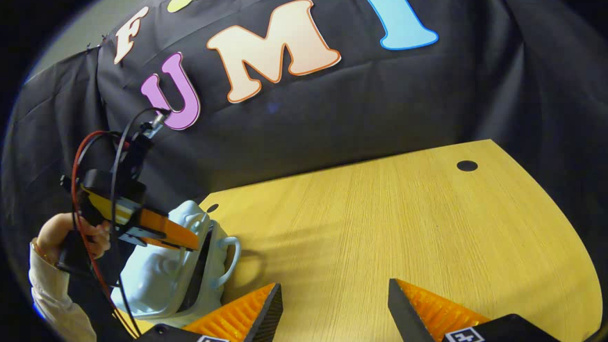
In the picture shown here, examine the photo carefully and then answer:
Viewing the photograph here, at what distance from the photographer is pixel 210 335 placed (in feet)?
0.236

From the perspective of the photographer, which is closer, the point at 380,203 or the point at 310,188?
the point at 380,203

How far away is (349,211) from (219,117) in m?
0.526

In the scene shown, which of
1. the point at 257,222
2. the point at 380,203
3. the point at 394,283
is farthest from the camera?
the point at 257,222

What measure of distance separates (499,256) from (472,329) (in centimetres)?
29.1

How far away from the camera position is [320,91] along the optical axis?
578 mm

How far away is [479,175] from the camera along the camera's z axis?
0.404 meters

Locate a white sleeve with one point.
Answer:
(53,304)

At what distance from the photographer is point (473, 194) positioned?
0.363 m

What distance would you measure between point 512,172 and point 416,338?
1.771ft

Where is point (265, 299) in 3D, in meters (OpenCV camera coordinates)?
(-0.028, 0.091, 0.118)

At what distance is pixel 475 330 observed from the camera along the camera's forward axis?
0.156ft

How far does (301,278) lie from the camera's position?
13.77 inches

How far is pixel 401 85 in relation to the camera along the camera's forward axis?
51.6 cm

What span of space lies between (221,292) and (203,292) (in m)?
0.069

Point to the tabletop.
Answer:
(407,228)

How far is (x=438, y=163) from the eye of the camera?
0.514 metres

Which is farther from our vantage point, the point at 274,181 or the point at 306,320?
the point at 274,181

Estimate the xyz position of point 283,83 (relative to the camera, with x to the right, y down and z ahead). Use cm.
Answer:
(-6.3, -28.4, 58.6)
